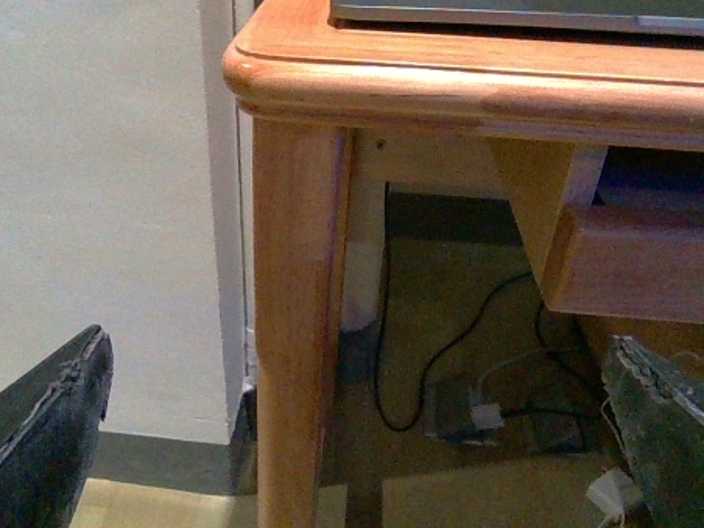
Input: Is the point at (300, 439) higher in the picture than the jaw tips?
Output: No.
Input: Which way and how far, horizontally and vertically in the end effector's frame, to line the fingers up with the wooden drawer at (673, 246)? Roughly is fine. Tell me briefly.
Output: Shift 15 cm to the right and 7 cm down.
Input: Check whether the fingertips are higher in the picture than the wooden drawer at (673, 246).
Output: No.
